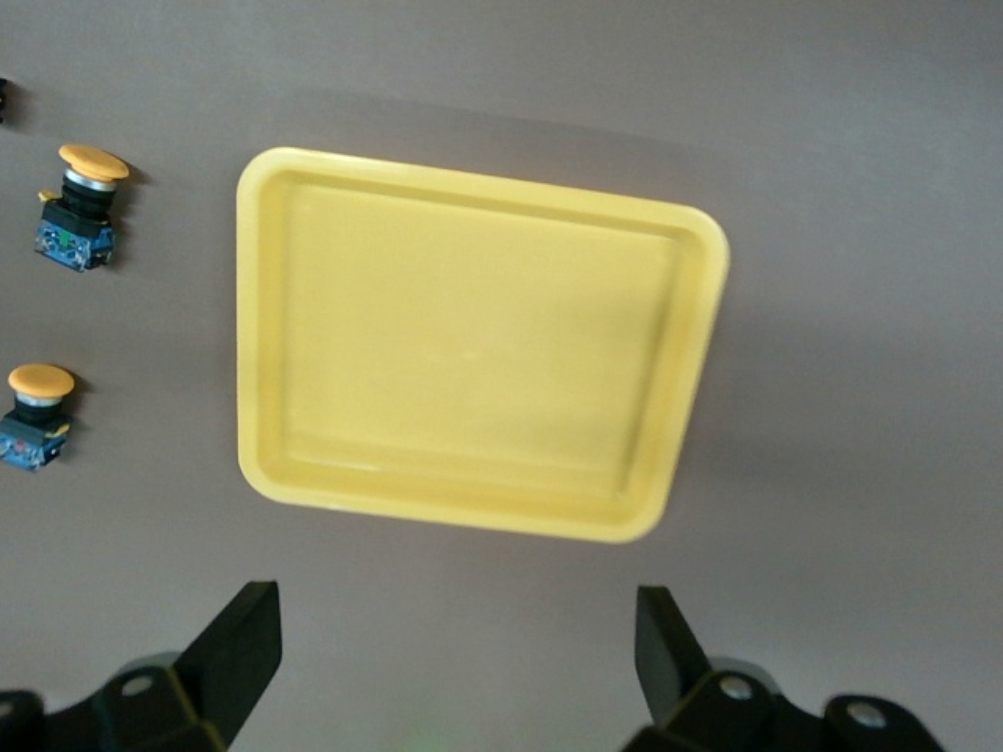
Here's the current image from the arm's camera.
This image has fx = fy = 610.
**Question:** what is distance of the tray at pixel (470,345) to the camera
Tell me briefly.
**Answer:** The distance between the lens and the tray at pixel (470,345) is 45.9 centimetres.

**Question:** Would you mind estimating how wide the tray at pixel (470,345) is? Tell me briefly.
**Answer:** Edge to edge, the tray at pixel (470,345) spans 33.6 centimetres.

